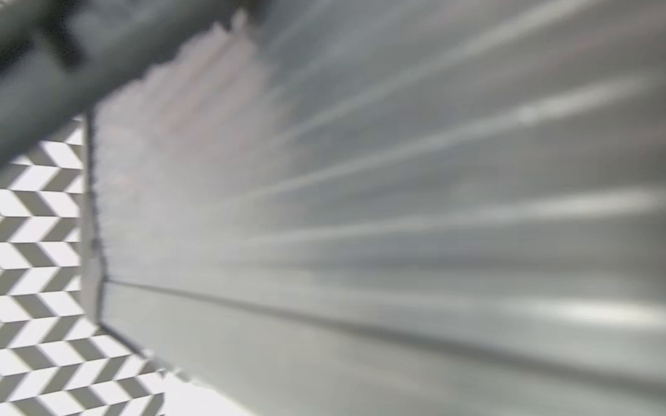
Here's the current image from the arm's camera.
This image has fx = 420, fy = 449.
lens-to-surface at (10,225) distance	599 mm
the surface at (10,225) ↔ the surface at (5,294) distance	75 mm
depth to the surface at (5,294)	599 mm
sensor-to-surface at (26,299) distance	608 mm
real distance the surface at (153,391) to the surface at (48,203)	265 mm
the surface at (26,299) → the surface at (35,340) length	49 mm
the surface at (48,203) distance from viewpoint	614 mm
